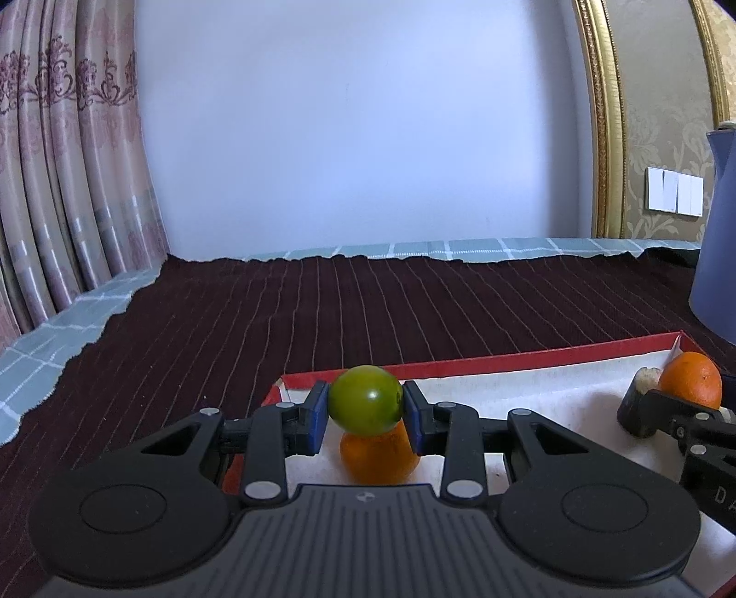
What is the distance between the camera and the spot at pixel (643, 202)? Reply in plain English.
0.521 metres.
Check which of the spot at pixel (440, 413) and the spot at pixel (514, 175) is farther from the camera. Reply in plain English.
The spot at pixel (514, 175) is more distant.
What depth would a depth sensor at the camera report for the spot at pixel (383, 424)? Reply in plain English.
0.131 metres.
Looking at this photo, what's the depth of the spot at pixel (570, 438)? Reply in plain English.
Its depth is about 0.072 metres.
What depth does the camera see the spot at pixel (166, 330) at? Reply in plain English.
Estimated at 0.368 metres.
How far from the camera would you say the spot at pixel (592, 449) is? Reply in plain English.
Approximately 0.064 metres.
